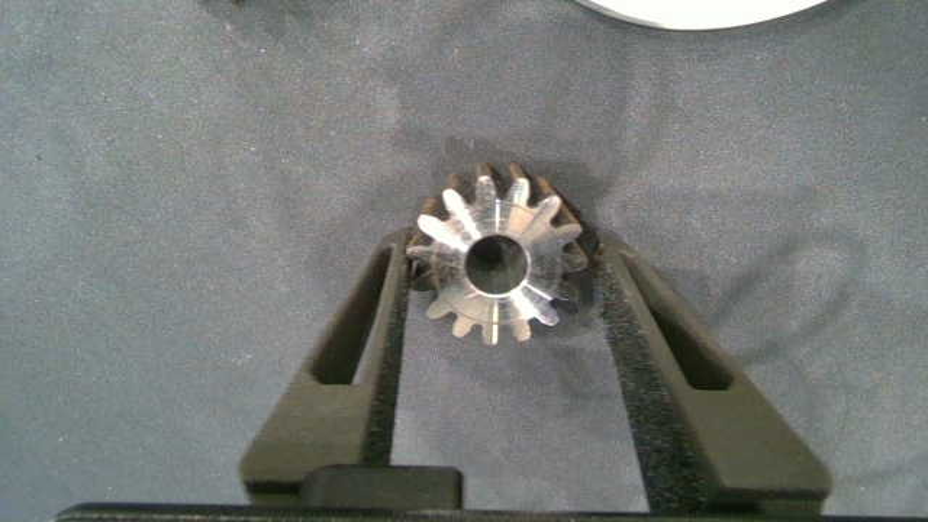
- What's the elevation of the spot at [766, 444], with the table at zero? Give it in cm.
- 7.2 cm
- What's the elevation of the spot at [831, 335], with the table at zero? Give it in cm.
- 0.0 cm
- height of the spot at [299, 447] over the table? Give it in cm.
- 7.5 cm
